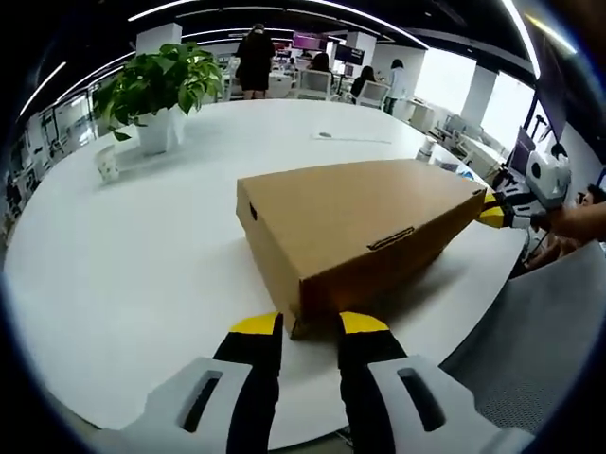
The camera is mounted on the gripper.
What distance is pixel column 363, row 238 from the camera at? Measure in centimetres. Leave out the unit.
11.3

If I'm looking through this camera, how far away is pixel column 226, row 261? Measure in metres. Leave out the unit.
0.234

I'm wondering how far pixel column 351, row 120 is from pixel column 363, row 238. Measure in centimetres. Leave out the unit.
80.5

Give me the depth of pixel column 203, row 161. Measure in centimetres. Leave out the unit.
39.2

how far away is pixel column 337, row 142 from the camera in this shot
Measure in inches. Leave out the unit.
21.4

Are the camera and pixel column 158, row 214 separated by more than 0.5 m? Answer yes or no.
No.

